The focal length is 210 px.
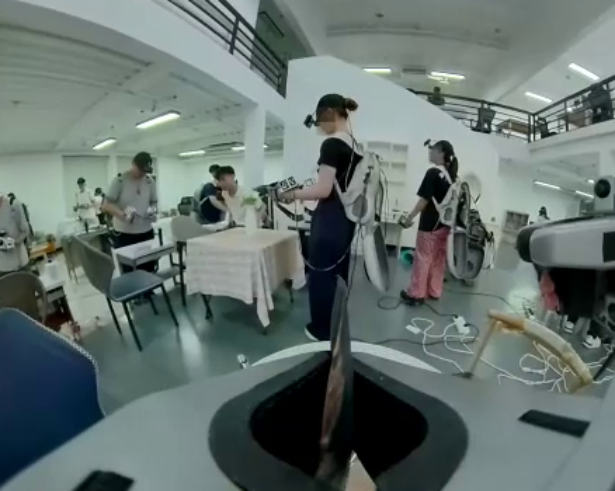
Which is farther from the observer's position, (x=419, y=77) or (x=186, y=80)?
(x=419, y=77)

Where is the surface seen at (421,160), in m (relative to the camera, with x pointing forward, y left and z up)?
(3.495, -2.121, 1.619)

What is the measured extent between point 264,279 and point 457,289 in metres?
2.246

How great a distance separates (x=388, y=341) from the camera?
145.2 centimetres

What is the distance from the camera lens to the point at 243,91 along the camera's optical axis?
2.920 meters

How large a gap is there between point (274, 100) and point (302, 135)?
916 millimetres

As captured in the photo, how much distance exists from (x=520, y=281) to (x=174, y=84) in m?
6.145

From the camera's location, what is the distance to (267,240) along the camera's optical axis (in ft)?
5.218

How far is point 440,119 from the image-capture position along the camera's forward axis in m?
3.251

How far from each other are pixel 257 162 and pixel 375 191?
2.907 meters

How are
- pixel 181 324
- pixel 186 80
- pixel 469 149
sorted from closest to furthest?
pixel 181 324 < pixel 186 80 < pixel 469 149

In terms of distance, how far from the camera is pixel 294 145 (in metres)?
4.201

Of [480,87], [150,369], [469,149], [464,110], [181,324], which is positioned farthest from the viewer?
[480,87]

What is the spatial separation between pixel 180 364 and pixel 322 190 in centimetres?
149.6

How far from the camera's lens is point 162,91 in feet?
9.314

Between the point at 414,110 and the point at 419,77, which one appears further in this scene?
the point at 419,77

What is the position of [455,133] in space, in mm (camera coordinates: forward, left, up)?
(3226, -2784, 2173)

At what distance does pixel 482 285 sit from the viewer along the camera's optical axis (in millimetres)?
2208

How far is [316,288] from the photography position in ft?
4.591

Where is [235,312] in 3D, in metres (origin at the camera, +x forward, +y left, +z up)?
(1.917, 0.686, -0.623)

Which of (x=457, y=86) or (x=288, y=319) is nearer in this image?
(x=288, y=319)

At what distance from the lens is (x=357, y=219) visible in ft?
4.083

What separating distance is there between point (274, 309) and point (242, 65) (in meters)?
3.558
